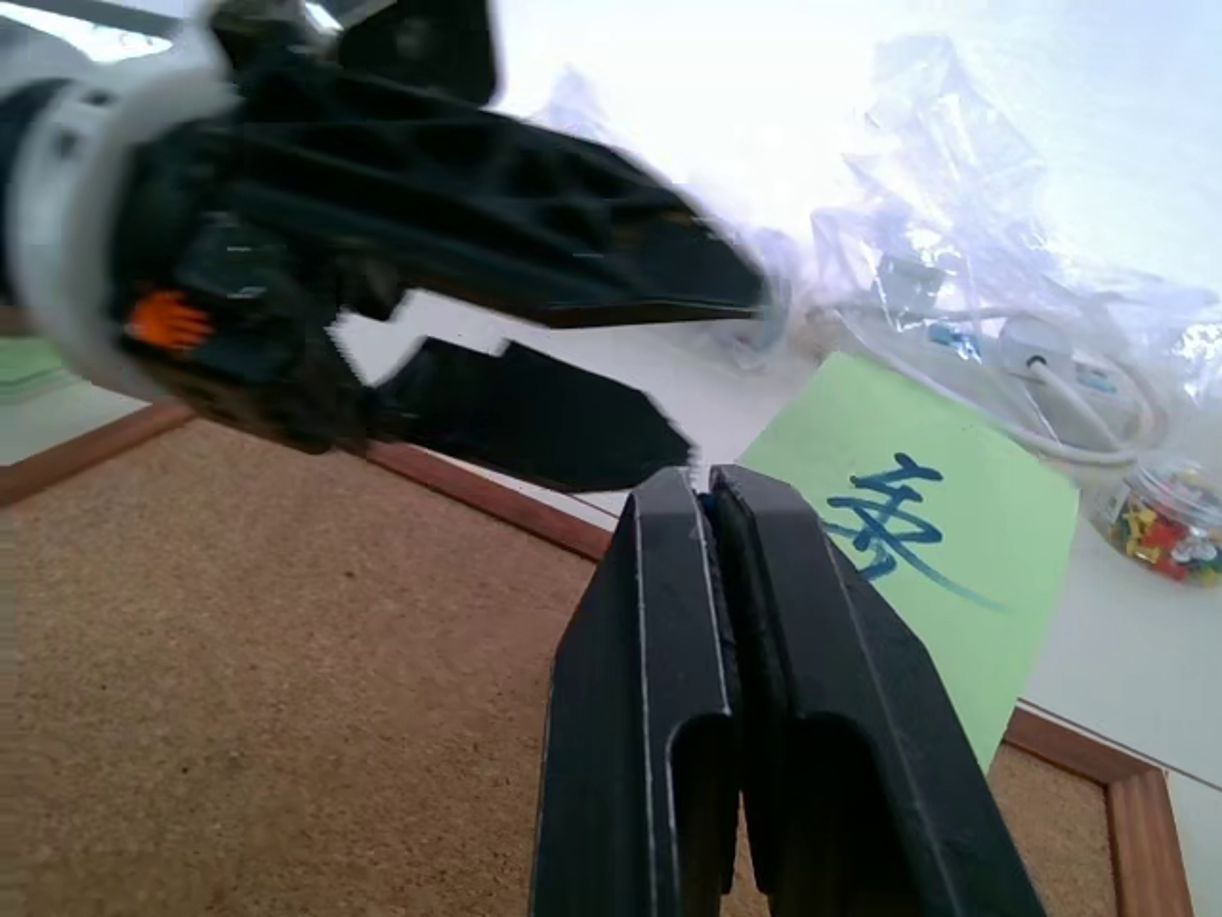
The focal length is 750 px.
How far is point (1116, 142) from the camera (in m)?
0.441
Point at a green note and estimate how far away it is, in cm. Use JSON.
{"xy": [930, 518], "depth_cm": 13.1}
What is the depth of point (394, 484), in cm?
30.5
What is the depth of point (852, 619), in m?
0.065
